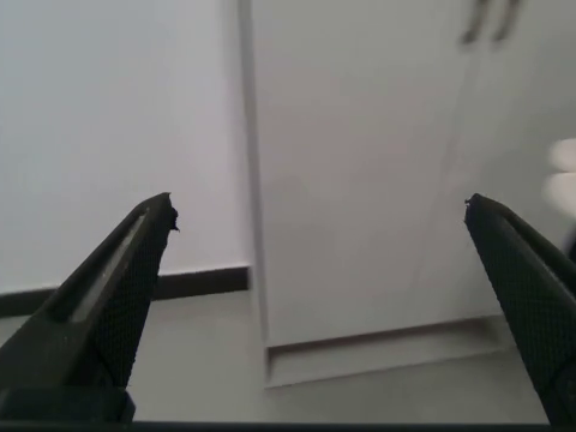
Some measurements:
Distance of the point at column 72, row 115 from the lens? roughly 54 centimeters
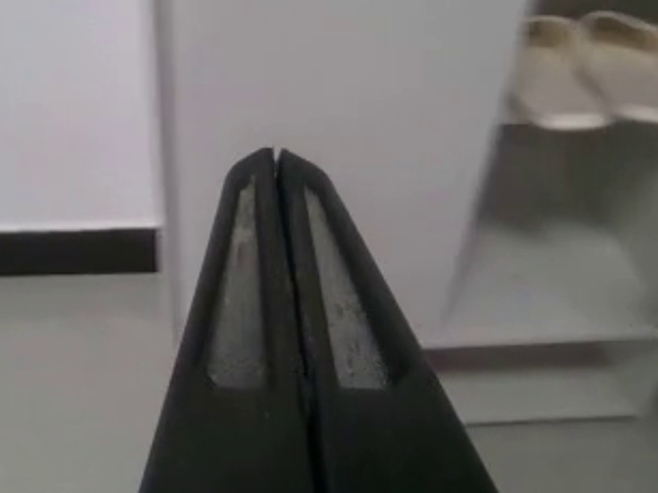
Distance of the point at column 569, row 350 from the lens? roughly 73 centimeters
